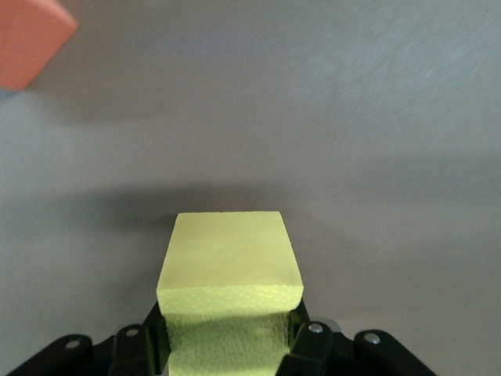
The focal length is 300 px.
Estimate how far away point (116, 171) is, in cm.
20.7
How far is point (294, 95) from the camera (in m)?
0.191
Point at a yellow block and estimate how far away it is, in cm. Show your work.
Position in the image: (230, 285)
Edge pixels: (156, 293), (301, 293)
Size in pixels = 301 − 156 = 145 px
Real size ≈ 5.7 cm
Distance = focal length × real size ÷ size in pixels = 300 × 5.7 ÷ 145 = 11.8 cm
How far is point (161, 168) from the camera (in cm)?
20.4
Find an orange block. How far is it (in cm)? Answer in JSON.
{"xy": [35, 27], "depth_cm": 16.6}
